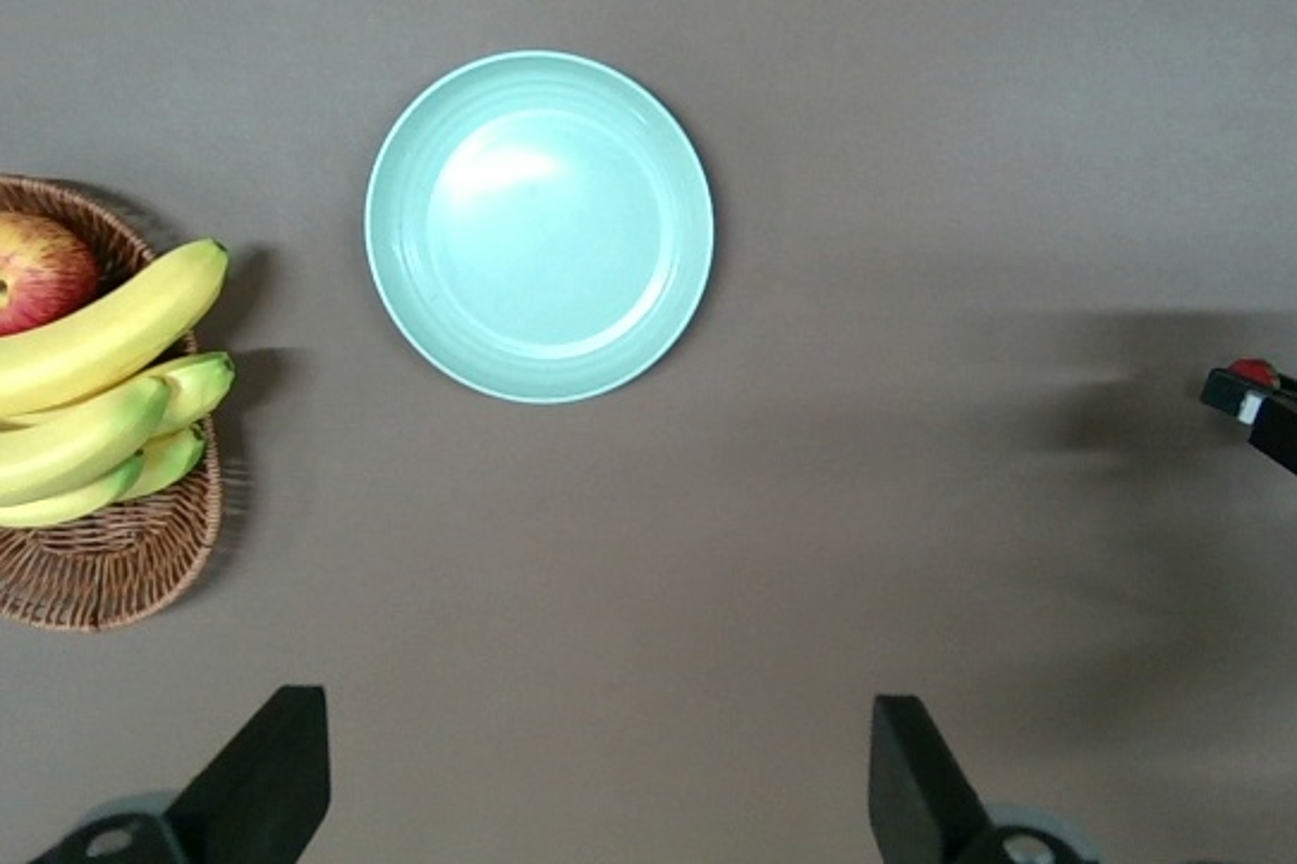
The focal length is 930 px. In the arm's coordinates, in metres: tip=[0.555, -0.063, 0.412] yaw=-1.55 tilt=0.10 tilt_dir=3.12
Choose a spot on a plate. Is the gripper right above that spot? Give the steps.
Plate: pixel (537, 211)
Where the gripper would land: (644, 372)
Error right in the image ≈ -0.060 m
Error up in the image ≈ 0.097 m
Image right, in the arm's axes = (cos(yaw), sin(yaw)) = (cos(-1.55), sin(-1.55)) = (0.021, -1.000)
Image up, in the arm's axes = (-sin(yaw), cos(yaw)) = (1.000, 0.021)
Move = error right · image right + error up · image up = -0.060 · (0.021, -1.000) + 0.097 · (1.000, 0.021) = (0.096, 0.062) m
New position = tip + move = (0.555, -0.063) + (0.096, 0.062) = (0.651, -0.001) m
Distance to move = √(0.096² + 0.062²) = 0.114 m
Lined up (within 0.02 m)? 0.114 ≥ 0.02, so no
